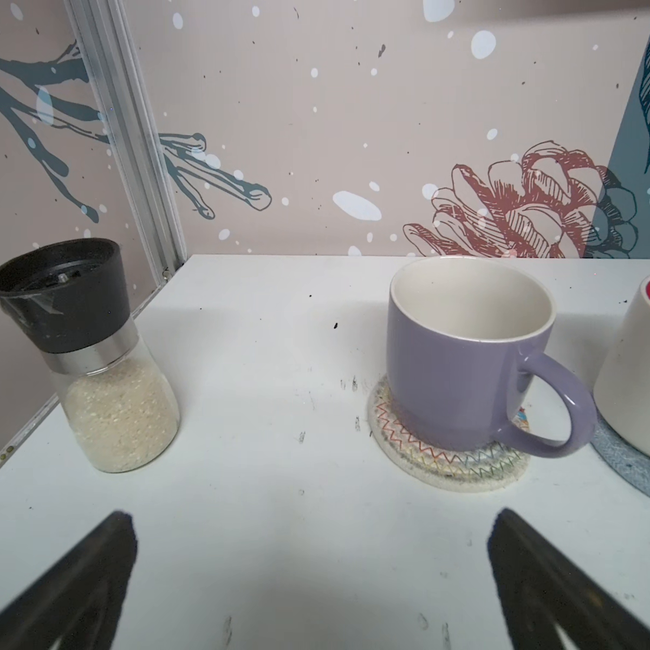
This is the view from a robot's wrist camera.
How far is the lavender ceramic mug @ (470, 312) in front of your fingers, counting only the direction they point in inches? roughly 6.2 inches
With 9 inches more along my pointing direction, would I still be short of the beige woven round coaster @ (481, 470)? no
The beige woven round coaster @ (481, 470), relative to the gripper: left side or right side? right
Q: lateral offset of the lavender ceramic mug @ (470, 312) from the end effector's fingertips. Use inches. right 4.3 inches
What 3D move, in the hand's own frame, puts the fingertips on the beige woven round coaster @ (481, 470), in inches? right 4.1 inches / down 3.4 inches / forward 3.7 inches
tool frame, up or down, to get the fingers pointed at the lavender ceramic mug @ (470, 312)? down
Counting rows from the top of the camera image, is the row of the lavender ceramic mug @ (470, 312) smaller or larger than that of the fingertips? smaller
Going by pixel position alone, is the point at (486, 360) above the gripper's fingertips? yes
